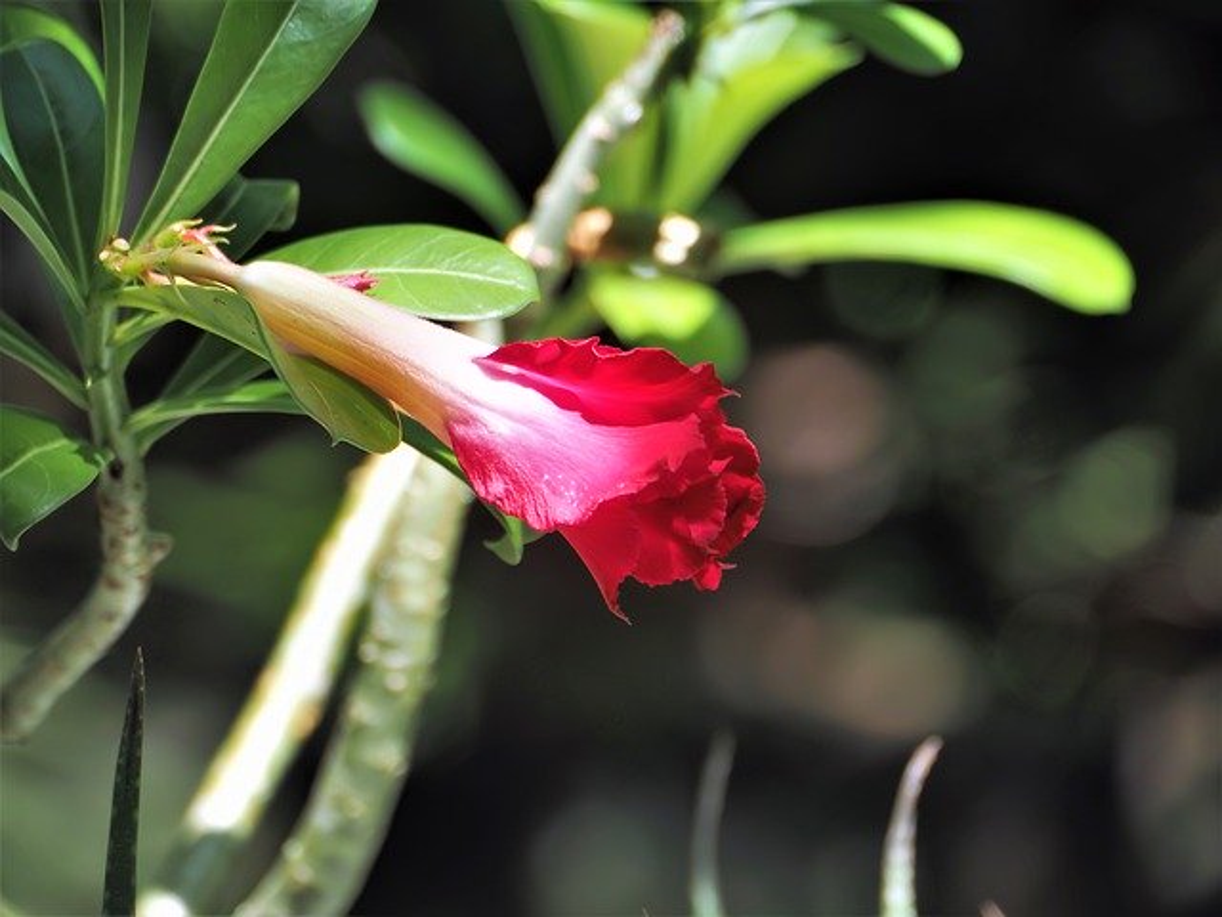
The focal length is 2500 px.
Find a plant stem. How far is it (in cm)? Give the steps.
Position in the image: (590, 155)
Edge pixels: (529, 258), (674, 14)
Size in the image = √((674 − 529)² + (258 − 14)²) = 284 px
True size ≈ 3.9 cm
Distance from the camera = focal length × true size ÷ size in the image = 2500 × 3.9 ÷ 284 = 34.3 cm
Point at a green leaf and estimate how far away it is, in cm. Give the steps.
Position in the image: (953, 247)
Edge pixels: (728, 232), (1129, 266)
Size in the image = √((1129 − 728)² + (266 − 232)²) = 402 px
True size ≈ 6.1 cm
Distance from the camera = focal length × true size ÷ size in the image = 2500 × 6.1 ÷ 402 = 37.9 cm
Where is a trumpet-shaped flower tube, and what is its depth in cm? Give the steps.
Position in the image: (548, 426)
Edge pixels: (220, 266), (751, 526)
Size in the image = √((751 − 220)² + (526 − 266)²) = 591 px
True size ≈ 5.9 cm
Distance from the camera = focal length × true size ÷ size in the image = 2500 × 5.9 ÷ 591 = 25.0 cm
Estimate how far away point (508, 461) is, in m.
0.250
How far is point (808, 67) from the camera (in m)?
0.377
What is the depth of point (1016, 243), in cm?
37.4
